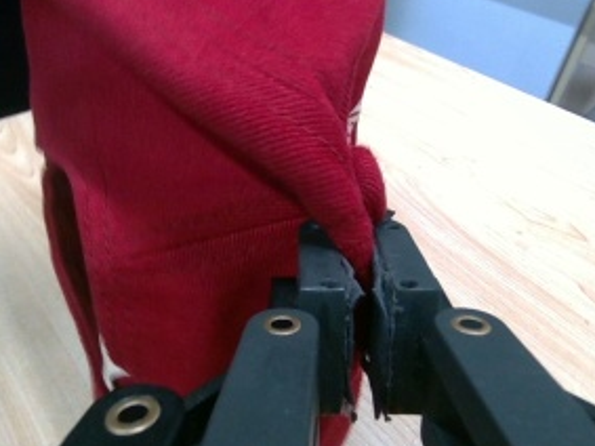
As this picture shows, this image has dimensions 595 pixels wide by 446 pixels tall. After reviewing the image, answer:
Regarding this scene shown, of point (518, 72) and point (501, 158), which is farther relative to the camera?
point (518, 72)

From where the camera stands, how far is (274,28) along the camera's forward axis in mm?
102

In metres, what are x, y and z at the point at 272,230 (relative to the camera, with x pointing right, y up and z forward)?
(-0.006, -0.002, 0.110)

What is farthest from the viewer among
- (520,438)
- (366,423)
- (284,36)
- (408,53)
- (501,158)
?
(408,53)

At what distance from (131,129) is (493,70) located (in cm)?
155.2

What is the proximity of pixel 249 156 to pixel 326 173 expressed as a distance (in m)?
0.017

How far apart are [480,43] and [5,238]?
1.471 meters

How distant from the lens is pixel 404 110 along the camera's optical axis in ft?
1.521

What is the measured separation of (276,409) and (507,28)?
155.5cm

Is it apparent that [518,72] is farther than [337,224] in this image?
Yes

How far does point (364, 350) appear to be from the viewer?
8.9cm

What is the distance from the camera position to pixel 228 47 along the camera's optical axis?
97mm

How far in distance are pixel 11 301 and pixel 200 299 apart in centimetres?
21.4

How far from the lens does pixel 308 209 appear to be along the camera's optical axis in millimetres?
99

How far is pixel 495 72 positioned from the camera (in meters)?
1.429

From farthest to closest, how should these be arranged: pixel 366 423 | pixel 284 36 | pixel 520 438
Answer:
pixel 366 423 → pixel 284 36 → pixel 520 438

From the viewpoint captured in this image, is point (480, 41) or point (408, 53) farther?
point (480, 41)

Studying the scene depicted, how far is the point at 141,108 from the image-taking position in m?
0.106

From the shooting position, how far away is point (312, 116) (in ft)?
0.311

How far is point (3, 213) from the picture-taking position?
1.068 ft

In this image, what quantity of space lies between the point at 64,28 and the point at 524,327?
27.4 cm

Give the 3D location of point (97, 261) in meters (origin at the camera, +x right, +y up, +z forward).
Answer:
(-0.049, -0.010, 0.114)

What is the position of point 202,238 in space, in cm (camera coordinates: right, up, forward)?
(-2.3, -0.4, 11.0)
